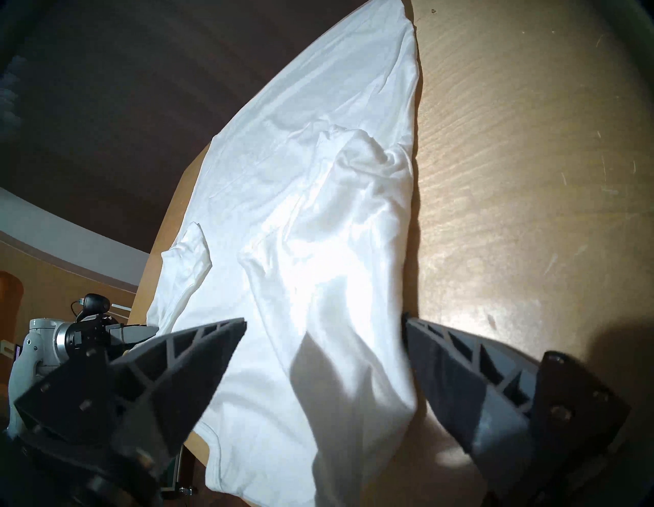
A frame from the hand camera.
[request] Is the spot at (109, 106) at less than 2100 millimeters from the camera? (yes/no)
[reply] yes
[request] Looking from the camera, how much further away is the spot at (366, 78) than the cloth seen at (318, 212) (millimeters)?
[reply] about 59 millimeters
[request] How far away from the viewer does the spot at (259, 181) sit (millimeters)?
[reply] about 295 millimeters
